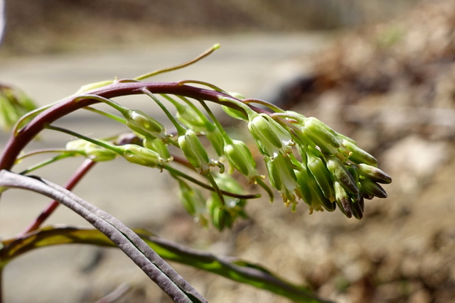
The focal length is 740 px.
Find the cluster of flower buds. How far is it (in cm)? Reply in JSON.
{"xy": [280, 147], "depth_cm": 10.0}
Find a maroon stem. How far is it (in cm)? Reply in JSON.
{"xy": [55, 203], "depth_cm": 12.1}
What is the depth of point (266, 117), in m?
0.099
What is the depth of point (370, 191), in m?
0.098
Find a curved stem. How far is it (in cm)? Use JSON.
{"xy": [179, 66], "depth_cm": 11.2}
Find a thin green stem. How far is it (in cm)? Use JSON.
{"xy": [87, 138], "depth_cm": 10.5}
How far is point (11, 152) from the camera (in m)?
0.112
